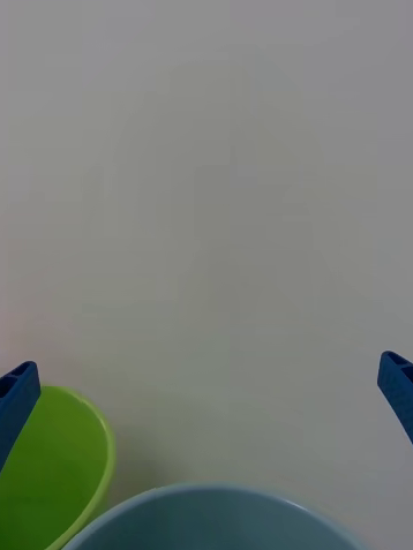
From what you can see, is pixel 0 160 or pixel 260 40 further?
pixel 0 160

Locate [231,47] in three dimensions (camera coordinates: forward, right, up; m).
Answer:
(0.309, 0.018, 0.161)

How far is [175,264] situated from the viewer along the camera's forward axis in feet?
1.182

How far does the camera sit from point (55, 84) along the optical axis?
36.7cm

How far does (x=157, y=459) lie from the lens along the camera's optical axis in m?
0.414

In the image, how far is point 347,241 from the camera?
0.309 meters

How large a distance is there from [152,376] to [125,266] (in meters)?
0.097

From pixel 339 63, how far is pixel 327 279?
0.477 feet

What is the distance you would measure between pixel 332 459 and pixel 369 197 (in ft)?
0.641

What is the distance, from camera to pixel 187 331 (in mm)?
370

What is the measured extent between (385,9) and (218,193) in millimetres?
161

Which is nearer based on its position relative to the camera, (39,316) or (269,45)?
(269,45)

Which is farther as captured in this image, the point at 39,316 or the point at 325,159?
the point at 39,316

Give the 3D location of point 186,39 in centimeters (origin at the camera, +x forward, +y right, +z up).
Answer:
(31.8, -1.5, 17.2)

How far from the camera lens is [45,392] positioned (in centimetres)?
32.8

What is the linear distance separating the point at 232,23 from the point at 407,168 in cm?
15.6

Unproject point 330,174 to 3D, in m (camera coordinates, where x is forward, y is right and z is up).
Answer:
(0.304, 0.084, 0.068)

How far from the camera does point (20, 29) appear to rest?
0.368 meters

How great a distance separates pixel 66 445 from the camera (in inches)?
13.01

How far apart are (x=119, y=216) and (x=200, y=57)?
139mm

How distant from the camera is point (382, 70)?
281mm
